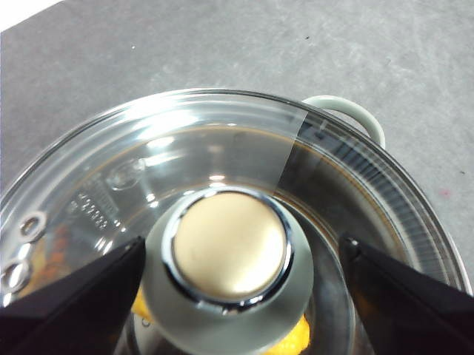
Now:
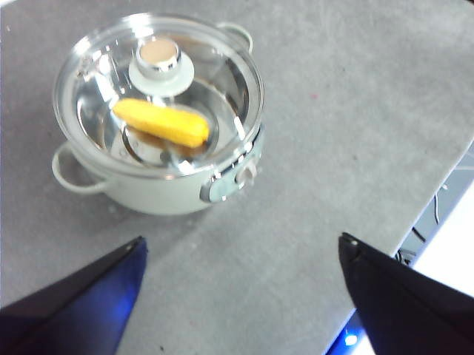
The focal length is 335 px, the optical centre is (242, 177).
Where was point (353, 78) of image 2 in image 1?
out of view
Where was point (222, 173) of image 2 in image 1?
out of view
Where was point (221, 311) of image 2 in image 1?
out of view
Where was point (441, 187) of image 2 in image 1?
out of view
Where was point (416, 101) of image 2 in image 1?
out of view
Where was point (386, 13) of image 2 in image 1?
out of view
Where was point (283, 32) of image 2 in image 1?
[371, 85]
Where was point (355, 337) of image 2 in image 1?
out of view
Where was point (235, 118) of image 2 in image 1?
hidden
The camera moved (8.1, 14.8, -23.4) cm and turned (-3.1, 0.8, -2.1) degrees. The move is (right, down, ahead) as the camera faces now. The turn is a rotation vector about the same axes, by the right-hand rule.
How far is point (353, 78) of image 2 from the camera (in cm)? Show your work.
Match in image 1: out of view, so can't triangulate
Depth ≈ 61.4 cm
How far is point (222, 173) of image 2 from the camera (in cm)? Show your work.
Match in image 1: out of view, so can't triangulate
Depth ≈ 39.0 cm
